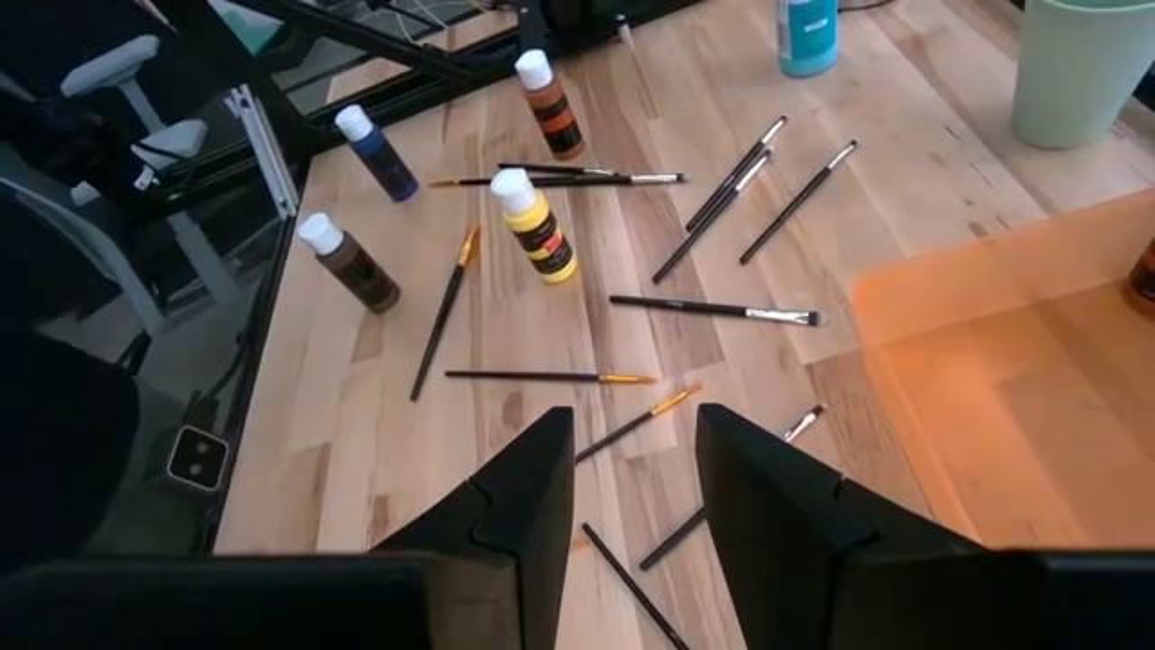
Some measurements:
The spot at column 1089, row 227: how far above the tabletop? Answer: 2.0 inches.
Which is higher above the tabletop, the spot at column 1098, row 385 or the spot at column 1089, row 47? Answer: The spot at column 1089, row 47.
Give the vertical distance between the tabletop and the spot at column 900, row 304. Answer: 1.4 inches.
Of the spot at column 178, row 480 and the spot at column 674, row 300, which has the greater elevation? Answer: The spot at column 178, row 480.
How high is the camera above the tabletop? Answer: 13.5 inches.
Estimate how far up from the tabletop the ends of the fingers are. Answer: 9.6 inches.
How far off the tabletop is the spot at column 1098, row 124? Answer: 0.7 inches.
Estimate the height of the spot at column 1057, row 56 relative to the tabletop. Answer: 2.9 inches.
